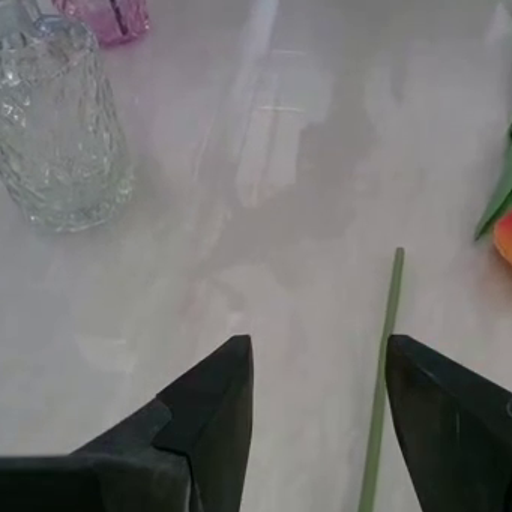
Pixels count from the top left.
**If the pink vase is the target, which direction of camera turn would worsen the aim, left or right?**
Right.

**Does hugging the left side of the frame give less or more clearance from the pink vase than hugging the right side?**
Less.

